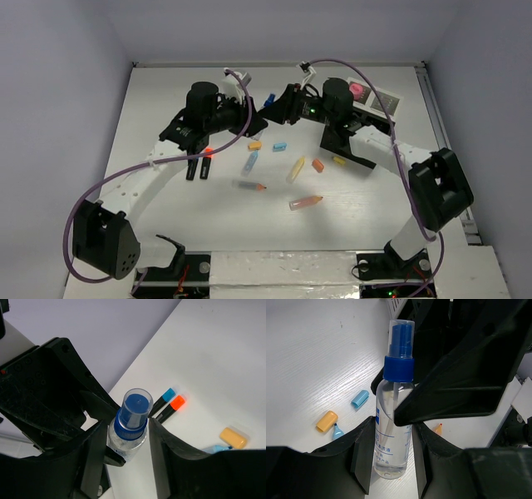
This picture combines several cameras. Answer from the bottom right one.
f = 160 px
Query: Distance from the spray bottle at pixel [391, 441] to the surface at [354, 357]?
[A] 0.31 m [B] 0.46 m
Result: [A] 0.31 m
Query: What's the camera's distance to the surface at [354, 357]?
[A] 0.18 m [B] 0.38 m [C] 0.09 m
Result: [B] 0.38 m
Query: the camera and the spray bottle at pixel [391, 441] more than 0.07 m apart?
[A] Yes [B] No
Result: [A] Yes
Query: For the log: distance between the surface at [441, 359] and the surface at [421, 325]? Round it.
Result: 0.05 m
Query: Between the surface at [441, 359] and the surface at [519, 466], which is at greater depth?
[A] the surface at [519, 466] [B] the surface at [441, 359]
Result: [B] the surface at [441, 359]
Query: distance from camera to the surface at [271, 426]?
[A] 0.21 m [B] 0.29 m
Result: [B] 0.29 m
